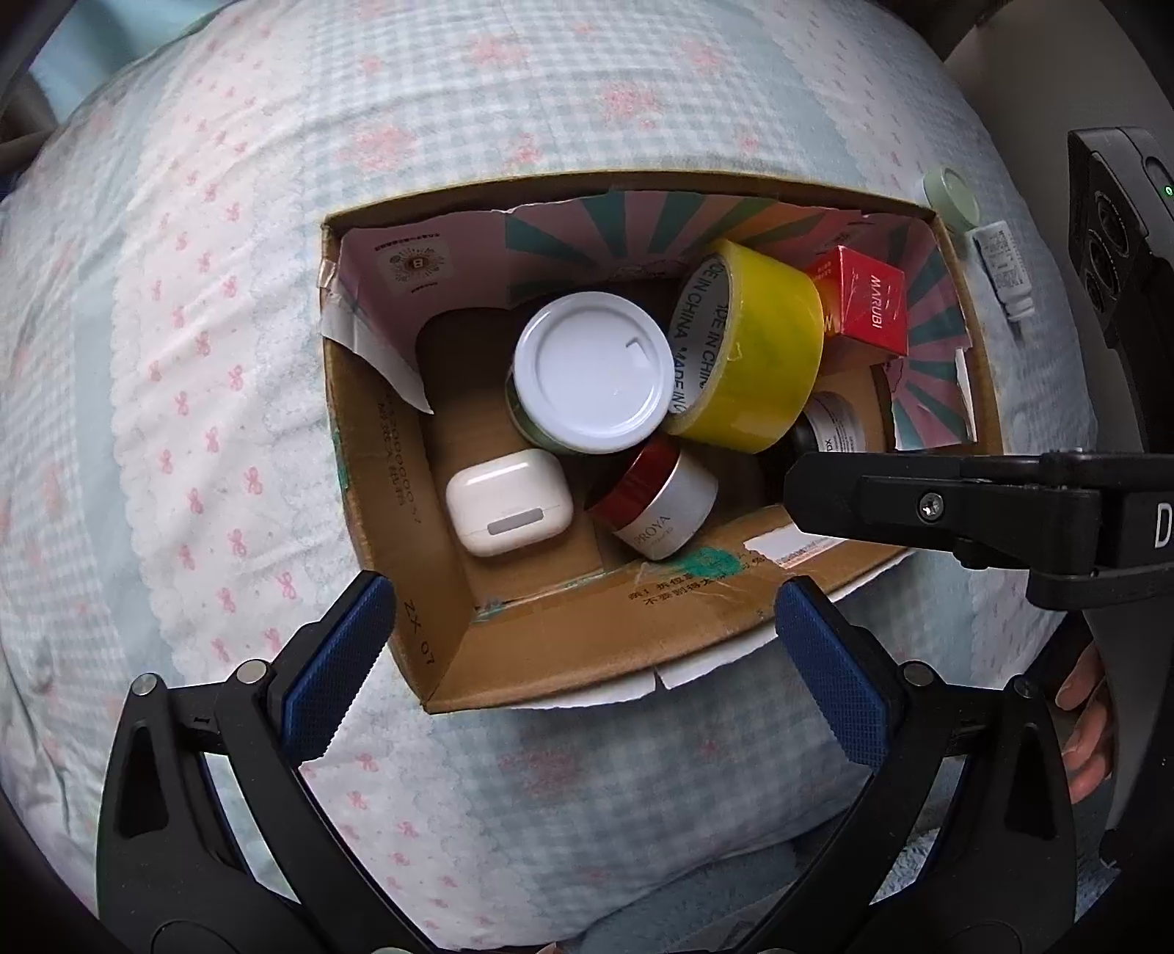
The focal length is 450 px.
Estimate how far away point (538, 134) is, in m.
0.234
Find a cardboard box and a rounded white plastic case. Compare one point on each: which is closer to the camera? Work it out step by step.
Cardboard box: pixel (862, 293), depth ~ 15.5 cm
Rounded white plastic case: pixel (511, 501), depth ~ 20.4 cm
Depths: 15.5 < 20.4
Closer: cardboard box
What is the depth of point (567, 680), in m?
0.131
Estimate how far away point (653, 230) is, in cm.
18.2
